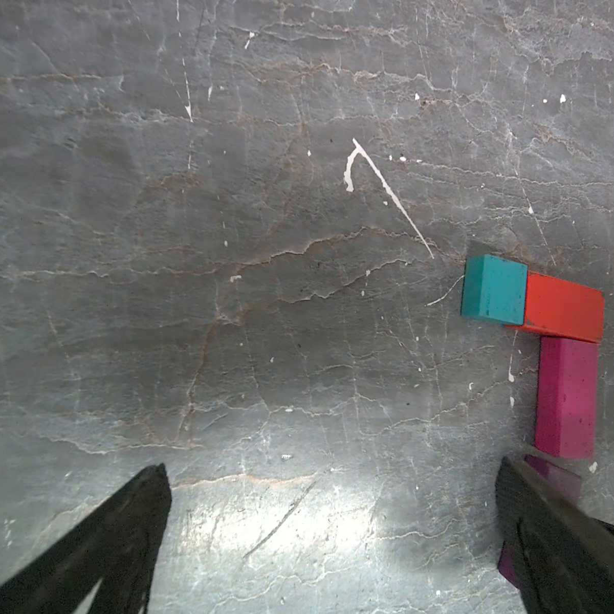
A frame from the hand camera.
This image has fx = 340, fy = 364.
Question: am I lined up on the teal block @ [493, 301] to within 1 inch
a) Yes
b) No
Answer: b)

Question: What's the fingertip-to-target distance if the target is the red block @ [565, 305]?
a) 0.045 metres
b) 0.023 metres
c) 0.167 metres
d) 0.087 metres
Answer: c)

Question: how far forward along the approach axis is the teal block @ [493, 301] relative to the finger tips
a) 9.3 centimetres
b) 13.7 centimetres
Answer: a)

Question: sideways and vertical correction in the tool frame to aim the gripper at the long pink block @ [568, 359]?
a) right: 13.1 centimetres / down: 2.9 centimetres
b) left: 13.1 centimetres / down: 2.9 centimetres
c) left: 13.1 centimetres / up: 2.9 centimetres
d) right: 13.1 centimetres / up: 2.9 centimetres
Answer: a)

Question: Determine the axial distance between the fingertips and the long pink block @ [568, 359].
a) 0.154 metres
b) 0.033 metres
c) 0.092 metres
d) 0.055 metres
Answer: c)

